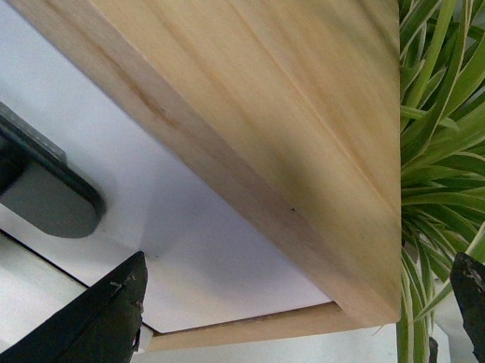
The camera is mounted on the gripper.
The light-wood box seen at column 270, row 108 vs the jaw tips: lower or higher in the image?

higher

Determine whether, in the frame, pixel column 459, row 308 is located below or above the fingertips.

below

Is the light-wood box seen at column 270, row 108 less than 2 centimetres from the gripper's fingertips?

nope

